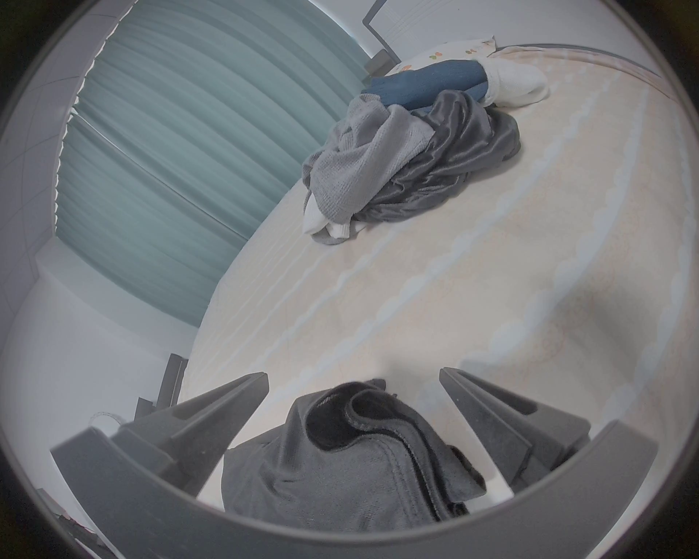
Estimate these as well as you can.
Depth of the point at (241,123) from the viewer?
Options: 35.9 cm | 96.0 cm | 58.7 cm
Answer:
96.0 cm
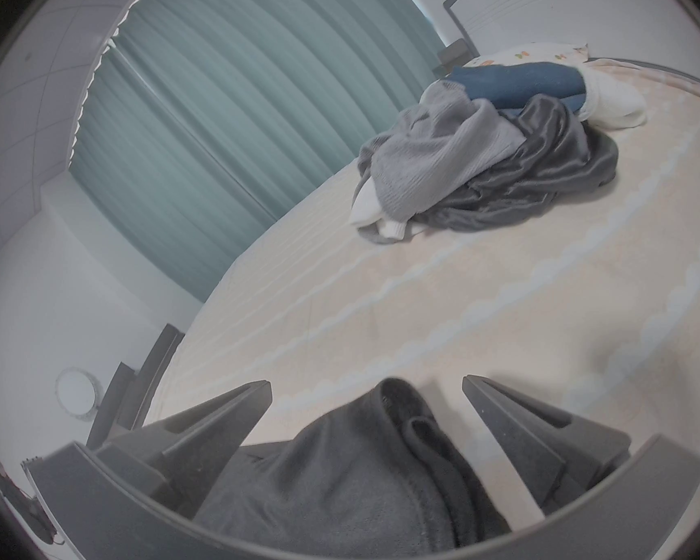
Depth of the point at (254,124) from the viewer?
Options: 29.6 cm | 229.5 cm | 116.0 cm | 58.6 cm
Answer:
116.0 cm
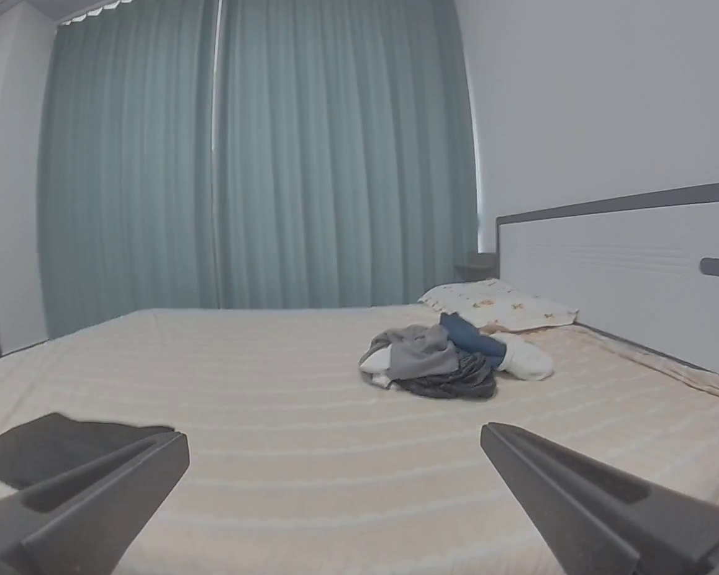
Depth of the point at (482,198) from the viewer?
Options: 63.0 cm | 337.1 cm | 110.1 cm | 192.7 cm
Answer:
192.7 cm
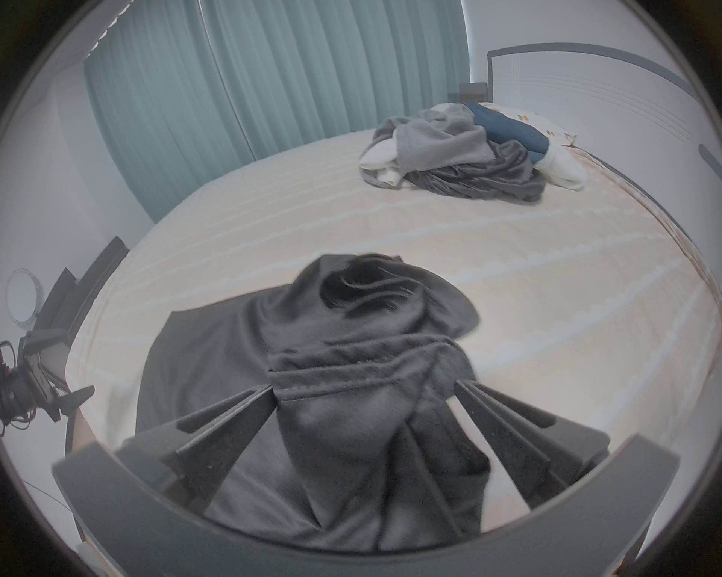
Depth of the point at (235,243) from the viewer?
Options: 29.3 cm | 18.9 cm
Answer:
29.3 cm
